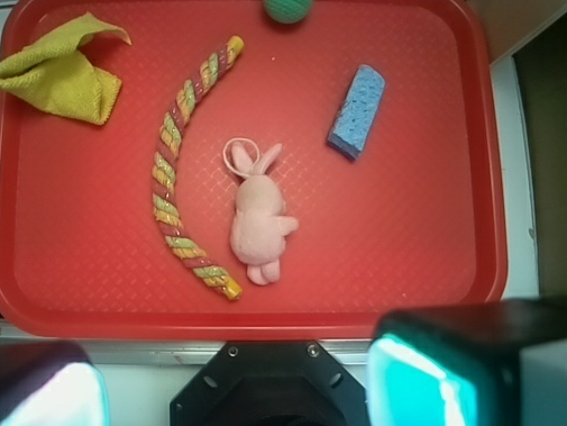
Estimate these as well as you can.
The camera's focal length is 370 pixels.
<question>How far does the camera sit from the spot at (x=134, y=19), in m? Number only.</question>
<answer>0.301</answer>
<question>Between the yellow cloth seen at (x=61, y=72) and the spot at (x=215, y=143), what's the distance, in m? Number only.</question>
<answer>0.129</answer>
<question>Depth of the yellow cloth seen at (x=61, y=72) from the viewer, in m? Number only.</question>
<answer>0.264</answer>
<question>depth of the spot at (x=215, y=143)
(in m) Number only.</question>
<answer>0.293</answer>
<question>Estimate how far from the lens the spot at (x=287, y=32) is. (in m) Number only.</question>
<answer>0.314</answer>
